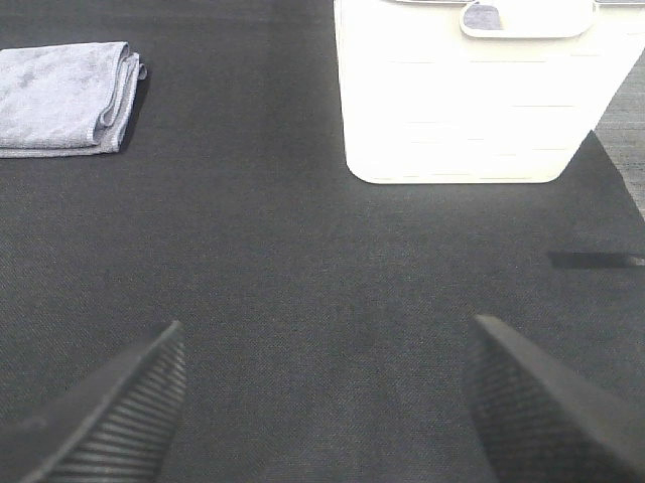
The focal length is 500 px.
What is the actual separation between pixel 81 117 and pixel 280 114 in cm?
20.4

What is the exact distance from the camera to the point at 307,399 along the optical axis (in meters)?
0.356

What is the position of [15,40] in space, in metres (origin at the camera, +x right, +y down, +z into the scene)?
(-0.384, -0.230, 0.637)

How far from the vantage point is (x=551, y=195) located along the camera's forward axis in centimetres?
48.0

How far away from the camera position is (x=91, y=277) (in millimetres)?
417

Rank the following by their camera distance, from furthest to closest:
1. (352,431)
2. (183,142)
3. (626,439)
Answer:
(183,142) → (352,431) → (626,439)

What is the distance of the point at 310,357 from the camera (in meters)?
0.376

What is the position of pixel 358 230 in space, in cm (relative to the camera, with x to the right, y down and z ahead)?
(3.2, 0.6, 45.5)

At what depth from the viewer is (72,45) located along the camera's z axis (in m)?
0.589

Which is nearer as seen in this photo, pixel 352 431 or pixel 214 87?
pixel 352 431

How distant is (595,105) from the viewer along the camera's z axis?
0.398m

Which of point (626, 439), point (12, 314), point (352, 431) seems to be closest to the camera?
point (626, 439)

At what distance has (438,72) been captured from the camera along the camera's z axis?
373 millimetres

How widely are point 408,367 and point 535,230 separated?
18.1 cm

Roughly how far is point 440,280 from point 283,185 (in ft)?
0.575

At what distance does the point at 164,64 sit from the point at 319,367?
1.409 ft

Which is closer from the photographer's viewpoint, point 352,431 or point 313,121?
point 352,431

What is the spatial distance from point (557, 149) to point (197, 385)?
0.354 metres

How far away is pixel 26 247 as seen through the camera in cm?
43.6

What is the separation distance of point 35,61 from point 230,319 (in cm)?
40.4

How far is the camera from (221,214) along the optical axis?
465 millimetres

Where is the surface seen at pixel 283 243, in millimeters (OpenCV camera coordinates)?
(-35, 17, 445)

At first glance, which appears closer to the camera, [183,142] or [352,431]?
[352,431]
